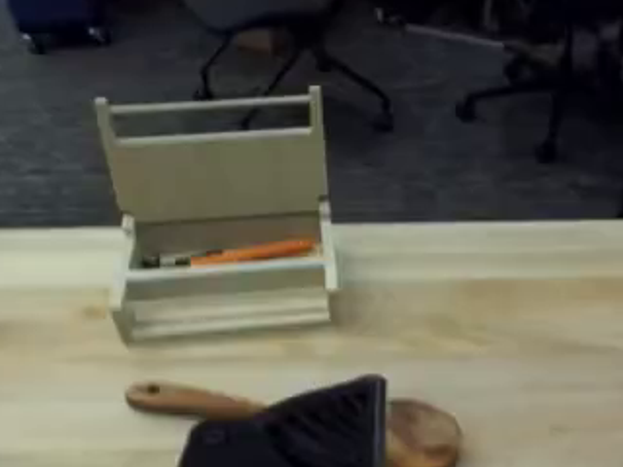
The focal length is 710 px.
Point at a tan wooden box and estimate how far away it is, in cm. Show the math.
Position in the image: (219, 189)
Endpoints: (123, 220), (327, 206)
Size in the image = √((327 − 123)² + (220 − 206)²) = 204 px
Real size ≈ 18.4 cm
Distance from the camera = focal length × real size / size in the image = 710 × 18.4 / 204 = 64.0 cm
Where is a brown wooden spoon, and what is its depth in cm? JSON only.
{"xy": [421, 427], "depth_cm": 49.3}
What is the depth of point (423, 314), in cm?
59.6
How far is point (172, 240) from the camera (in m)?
0.670
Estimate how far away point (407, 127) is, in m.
2.392
